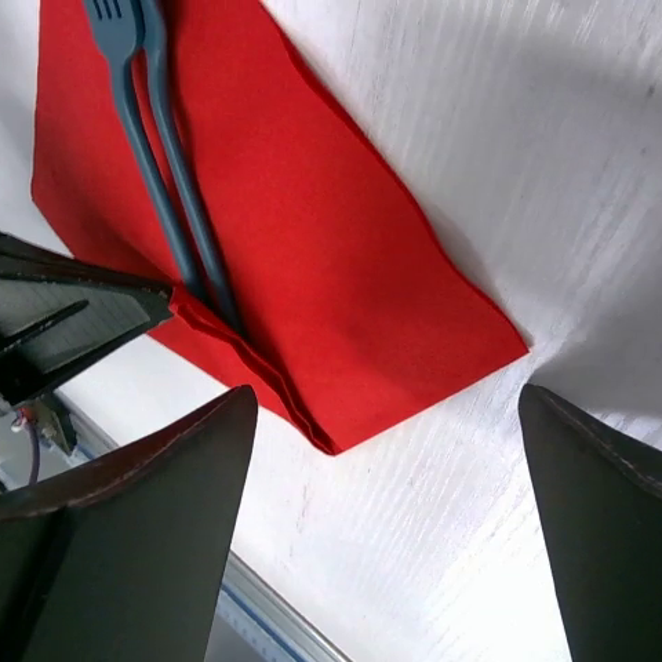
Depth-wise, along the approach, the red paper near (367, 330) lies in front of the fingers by 0.034 m.
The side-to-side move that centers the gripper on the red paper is 0.007 m left.
